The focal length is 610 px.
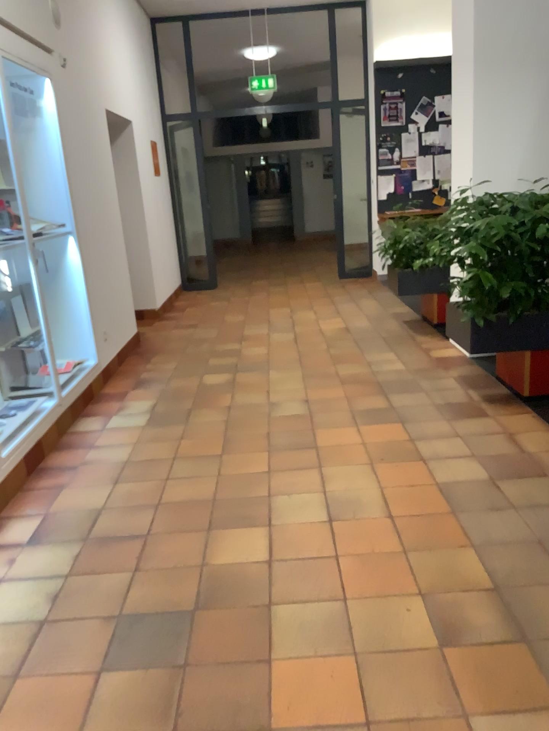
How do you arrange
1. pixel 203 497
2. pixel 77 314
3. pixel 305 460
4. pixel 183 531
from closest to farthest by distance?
pixel 183 531, pixel 203 497, pixel 305 460, pixel 77 314

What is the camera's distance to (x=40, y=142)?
403 cm

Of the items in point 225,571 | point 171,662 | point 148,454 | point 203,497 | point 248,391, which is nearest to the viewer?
point 171,662

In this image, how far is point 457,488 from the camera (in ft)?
8.72

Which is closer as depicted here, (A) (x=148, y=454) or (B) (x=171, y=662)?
(B) (x=171, y=662)

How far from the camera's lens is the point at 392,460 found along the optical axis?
9.78 ft

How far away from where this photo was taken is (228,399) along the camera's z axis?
3998 millimetres

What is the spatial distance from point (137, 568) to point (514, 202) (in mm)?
2815

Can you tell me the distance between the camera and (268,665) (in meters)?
1.77

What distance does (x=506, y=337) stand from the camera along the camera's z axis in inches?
141

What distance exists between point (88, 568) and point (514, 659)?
1.49m

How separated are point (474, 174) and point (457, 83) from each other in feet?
2.02

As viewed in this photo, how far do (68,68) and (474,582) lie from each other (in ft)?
14.0

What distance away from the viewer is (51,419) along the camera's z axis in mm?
3582

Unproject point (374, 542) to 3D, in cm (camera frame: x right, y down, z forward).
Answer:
(38, 70, 232)

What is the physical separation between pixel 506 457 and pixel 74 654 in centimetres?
205

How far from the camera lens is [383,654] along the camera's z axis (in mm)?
1772

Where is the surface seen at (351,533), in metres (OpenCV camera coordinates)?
(0.31, 0.69, 2.39)

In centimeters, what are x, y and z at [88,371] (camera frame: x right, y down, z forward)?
(-134, 10, 446)

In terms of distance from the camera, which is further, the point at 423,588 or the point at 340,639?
the point at 423,588

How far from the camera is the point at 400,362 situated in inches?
176

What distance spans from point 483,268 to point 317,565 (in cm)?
207

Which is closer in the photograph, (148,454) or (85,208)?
(148,454)
